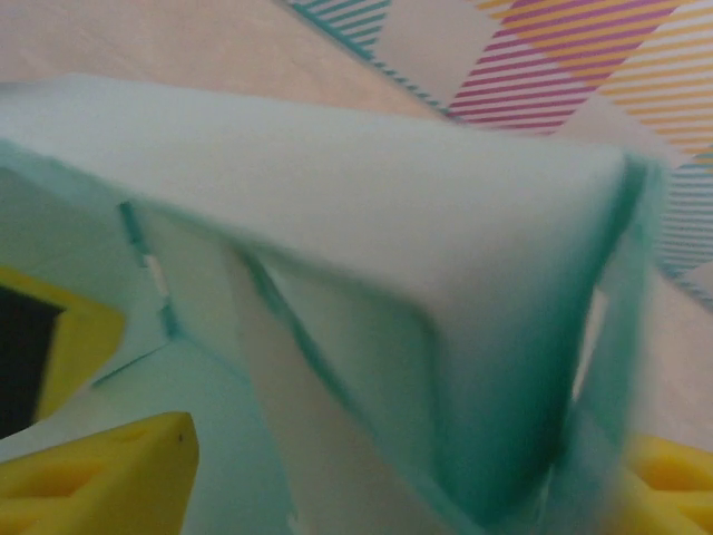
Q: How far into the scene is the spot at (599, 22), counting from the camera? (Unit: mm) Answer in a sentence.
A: Its depth is about 294 millimeters.
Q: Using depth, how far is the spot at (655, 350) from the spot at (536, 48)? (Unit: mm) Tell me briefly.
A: Approximately 252 millimeters.
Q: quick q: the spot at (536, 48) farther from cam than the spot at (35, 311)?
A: Yes.
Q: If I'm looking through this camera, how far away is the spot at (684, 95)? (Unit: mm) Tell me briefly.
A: 297 millimeters, roughly.
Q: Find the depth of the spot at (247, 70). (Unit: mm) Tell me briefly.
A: 348 millimeters from the camera.
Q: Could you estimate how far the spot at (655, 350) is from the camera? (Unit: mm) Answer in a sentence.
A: The camera is 343 millimeters from the spot at (655, 350).
